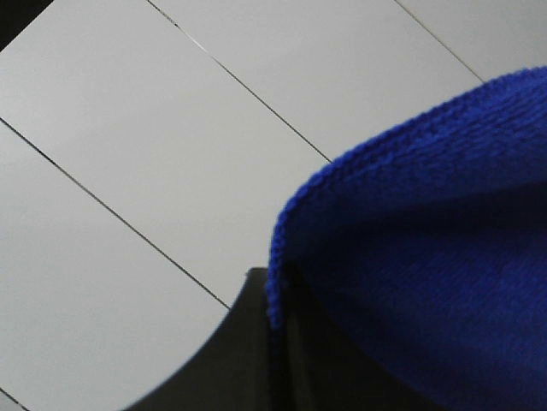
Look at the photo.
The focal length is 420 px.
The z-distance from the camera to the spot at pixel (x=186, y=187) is 889 mm.
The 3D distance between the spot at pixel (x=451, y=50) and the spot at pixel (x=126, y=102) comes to 753 mm.
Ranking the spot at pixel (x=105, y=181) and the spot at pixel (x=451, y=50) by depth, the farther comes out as the spot at pixel (x=451, y=50).
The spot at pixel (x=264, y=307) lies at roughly 94 mm from the camera.
